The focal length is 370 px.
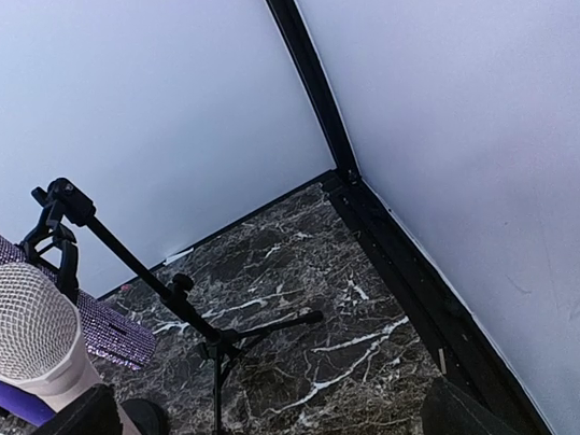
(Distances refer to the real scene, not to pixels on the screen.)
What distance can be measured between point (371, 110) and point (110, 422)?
0.407 meters

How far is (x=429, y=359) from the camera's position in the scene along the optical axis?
0.352 meters

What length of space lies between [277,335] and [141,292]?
28.3 centimetres

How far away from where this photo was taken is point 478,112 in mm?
219

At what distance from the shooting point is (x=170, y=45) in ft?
1.455

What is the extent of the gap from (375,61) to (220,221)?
1.317ft

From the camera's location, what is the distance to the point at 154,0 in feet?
1.312

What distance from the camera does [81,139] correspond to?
474 millimetres

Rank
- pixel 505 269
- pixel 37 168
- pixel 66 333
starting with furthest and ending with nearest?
pixel 37 168, pixel 505 269, pixel 66 333

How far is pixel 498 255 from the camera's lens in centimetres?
28.5

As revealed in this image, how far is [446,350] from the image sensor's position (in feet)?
1.191

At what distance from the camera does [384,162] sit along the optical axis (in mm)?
469

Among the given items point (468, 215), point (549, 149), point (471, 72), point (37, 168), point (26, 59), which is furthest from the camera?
point (37, 168)

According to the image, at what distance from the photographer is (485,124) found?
0.218 meters

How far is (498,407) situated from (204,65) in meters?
0.551

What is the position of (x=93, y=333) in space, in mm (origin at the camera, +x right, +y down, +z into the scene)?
(-136, 81, 223)

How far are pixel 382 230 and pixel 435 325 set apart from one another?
0.165 m

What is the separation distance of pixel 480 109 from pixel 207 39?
37.9 centimetres

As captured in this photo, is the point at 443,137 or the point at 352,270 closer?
the point at 443,137

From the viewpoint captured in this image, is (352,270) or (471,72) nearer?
(471,72)

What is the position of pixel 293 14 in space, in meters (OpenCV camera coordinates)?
(0.007, -0.270, 0.442)

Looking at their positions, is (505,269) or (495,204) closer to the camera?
(495,204)

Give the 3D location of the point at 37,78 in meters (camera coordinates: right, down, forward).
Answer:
(-0.344, -0.194, 0.399)
